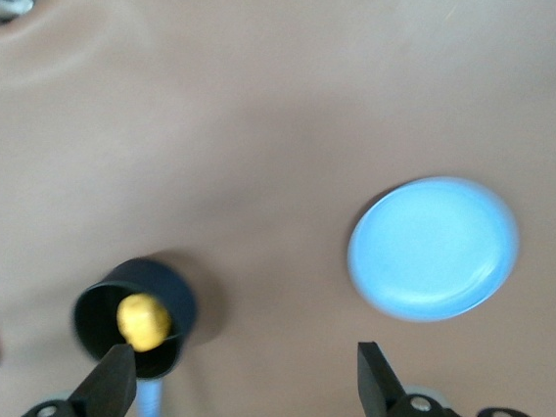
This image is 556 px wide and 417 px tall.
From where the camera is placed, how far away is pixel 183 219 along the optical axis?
0.562 metres

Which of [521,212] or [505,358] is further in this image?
[505,358]

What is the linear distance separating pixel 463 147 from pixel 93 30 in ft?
1.624

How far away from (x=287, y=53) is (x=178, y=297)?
1.201ft

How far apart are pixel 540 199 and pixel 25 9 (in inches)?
27.68

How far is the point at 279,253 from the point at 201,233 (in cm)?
12.1

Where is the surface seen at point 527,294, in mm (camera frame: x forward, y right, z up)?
(517, 339, -117)

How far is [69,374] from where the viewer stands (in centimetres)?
70.7

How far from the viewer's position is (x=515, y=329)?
1.762ft

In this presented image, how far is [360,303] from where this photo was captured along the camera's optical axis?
56.0 cm

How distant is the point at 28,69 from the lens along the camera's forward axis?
1.706 ft

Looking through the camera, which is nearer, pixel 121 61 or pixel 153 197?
pixel 121 61

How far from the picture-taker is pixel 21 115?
1.787ft

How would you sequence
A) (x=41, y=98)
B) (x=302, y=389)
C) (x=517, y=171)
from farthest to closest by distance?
(x=302, y=389) → (x=41, y=98) → (x=517, y=171)

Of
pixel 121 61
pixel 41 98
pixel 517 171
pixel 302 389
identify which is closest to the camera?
pixel 517 171

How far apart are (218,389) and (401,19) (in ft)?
2.082

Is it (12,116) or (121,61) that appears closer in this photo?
(121,61)

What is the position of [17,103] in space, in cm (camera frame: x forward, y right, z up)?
(54.0, -37.9, 15.3)

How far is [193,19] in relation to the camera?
0.466 meters

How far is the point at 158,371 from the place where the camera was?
1.830 feet

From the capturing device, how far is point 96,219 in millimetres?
582

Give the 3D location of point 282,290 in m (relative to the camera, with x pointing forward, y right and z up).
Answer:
(0.576, 0.006, -0.124)

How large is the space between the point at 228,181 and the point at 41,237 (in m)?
0.339
